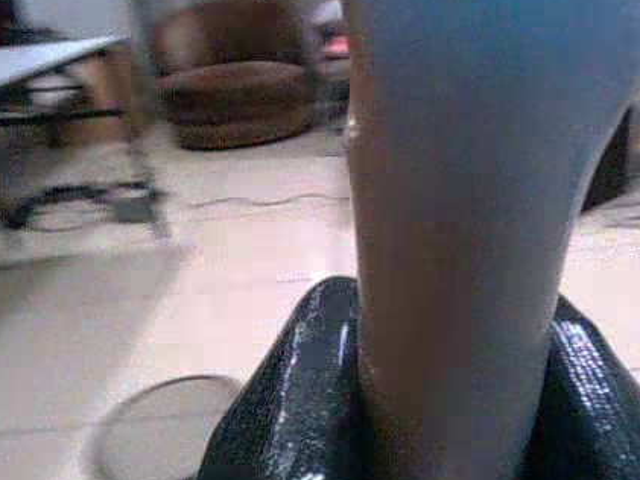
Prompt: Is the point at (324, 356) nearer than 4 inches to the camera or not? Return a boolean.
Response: true

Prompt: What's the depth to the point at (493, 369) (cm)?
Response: 5.6

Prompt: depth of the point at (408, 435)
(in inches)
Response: 2.4

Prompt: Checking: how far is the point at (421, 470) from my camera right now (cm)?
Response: 6.3

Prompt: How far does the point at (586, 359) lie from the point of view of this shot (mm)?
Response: 67

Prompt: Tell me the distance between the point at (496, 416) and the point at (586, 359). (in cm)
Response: 1.5

